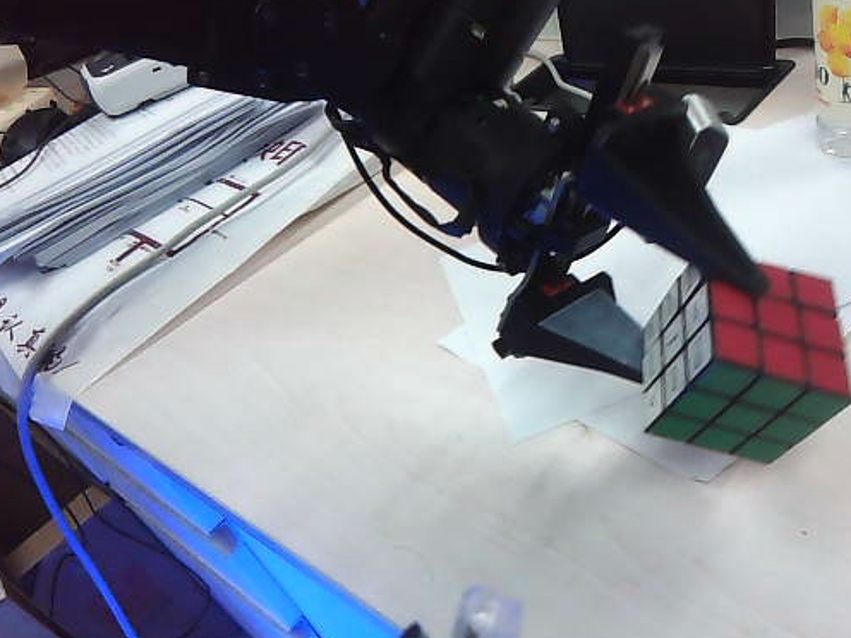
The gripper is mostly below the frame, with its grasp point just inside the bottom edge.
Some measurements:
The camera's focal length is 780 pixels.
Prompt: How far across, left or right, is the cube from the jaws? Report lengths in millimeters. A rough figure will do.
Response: 91 to the right

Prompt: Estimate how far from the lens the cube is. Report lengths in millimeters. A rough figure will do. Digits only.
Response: 286

